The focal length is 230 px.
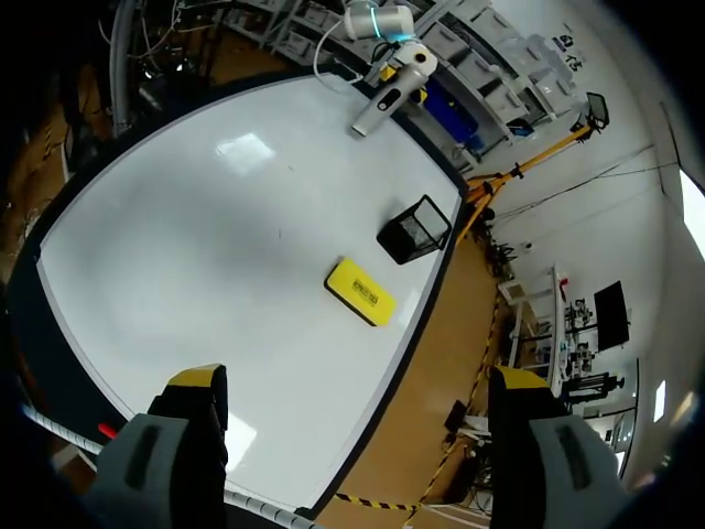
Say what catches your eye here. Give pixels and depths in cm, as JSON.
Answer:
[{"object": "eraser", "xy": [361, 291], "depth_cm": 33.6}, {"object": "probe", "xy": [380, 97], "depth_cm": 33.9}]

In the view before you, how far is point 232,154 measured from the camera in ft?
1.010

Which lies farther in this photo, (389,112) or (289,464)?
(389,112)

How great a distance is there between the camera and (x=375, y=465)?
99.3 centimetres

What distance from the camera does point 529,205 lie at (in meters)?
1.961

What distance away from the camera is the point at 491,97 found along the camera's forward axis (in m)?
1.059

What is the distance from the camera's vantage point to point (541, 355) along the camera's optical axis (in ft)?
9.510

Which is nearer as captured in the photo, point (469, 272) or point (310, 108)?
point (310, 108)

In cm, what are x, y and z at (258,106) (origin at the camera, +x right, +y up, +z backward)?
(-20.6, 33.7, -35.9)

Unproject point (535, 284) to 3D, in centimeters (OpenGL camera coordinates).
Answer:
(247.5, -21.0, -254.1)

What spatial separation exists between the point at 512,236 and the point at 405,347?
2697mm

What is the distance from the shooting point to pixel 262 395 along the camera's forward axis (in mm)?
241

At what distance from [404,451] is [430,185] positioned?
1.480 m

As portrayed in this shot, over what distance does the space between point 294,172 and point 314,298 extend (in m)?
0.215

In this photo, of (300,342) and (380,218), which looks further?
(380,218)

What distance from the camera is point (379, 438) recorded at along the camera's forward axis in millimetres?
1067

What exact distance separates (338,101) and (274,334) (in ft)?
1.873

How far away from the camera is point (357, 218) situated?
404 mm
